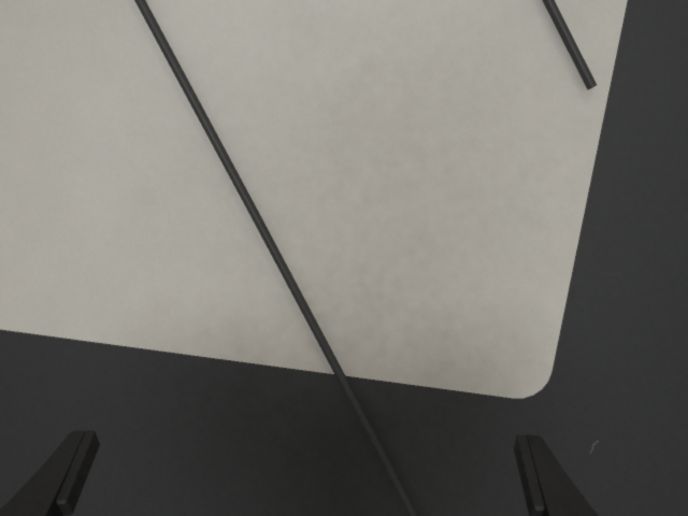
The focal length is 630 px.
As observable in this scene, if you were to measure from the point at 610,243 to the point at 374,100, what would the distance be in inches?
3.49

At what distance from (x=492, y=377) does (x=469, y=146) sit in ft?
0.255

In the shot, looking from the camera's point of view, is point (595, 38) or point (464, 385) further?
point (464, 385)

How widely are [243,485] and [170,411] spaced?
37 millimetres

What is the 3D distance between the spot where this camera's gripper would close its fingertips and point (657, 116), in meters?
0.151

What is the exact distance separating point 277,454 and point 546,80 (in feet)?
0.501

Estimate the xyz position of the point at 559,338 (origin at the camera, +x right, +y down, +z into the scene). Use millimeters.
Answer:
(72, 27, 210)

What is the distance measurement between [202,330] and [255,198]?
49 millimetres

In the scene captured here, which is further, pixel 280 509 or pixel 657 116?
pixel 280 509

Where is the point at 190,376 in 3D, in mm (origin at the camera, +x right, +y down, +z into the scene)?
(-53, 41, 216)

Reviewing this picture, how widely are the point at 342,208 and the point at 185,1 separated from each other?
7.9cm

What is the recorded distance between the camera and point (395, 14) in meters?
0.192

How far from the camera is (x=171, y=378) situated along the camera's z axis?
216 mm

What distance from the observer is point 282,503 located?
0.735 feet

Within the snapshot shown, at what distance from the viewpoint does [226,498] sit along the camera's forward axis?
0.224m

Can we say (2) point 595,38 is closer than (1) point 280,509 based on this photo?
Yes

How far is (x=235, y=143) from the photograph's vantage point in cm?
20.0

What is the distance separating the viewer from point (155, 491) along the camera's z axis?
225 mm

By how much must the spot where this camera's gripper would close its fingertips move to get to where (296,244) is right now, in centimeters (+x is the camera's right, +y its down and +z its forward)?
(-0.8, -3.9, 8.6)

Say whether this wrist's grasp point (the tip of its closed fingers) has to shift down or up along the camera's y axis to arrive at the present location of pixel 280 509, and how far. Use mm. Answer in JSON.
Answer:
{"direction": "down", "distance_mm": 55}

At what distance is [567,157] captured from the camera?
7.80 inches

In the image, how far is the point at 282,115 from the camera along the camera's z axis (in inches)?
7.81

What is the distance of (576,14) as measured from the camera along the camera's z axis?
190mm

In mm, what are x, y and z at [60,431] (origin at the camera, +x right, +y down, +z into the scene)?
(-100, 61, 221)
